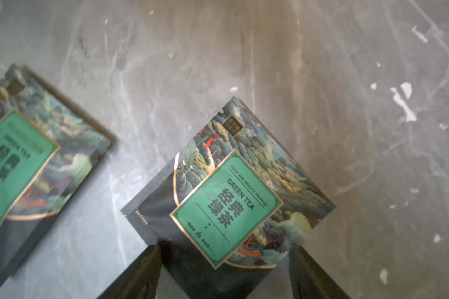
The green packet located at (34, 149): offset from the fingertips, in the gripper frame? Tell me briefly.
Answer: It's 4.3 inches left, 1.8 inches up and 1.1 inches forward.
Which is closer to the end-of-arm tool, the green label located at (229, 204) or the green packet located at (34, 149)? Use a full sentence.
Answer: In the comparison of the green label located at (229, 204) and the green packet located at (34, 149), the gripper's nearest is the green label.
